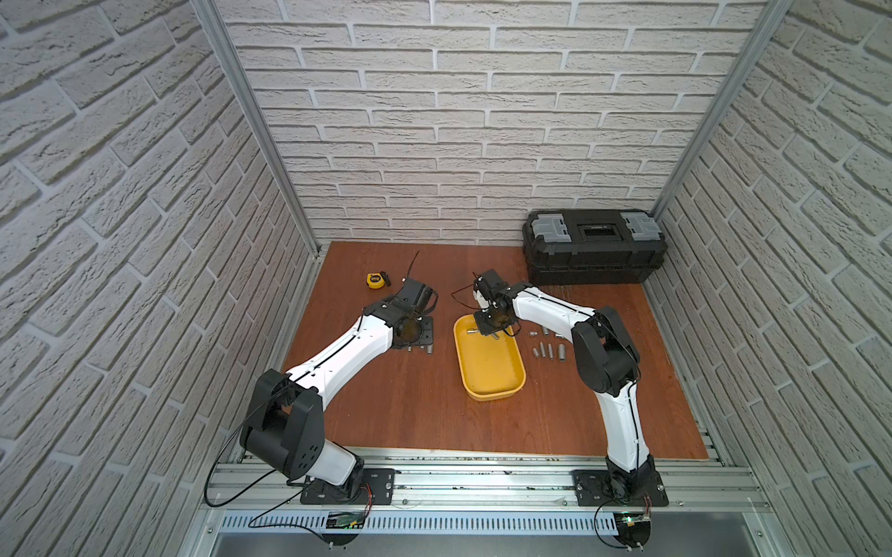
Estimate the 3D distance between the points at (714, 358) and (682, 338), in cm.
13.5
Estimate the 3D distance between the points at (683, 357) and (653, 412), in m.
0.252
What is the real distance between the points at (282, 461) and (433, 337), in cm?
39.6
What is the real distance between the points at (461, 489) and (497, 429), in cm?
15.7
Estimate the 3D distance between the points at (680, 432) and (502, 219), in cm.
79.2
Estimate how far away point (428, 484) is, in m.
0.775
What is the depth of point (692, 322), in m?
0.975
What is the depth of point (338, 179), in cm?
105.6
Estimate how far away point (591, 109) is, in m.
0.885
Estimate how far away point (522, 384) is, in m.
0.846
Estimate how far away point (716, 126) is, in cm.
88.2
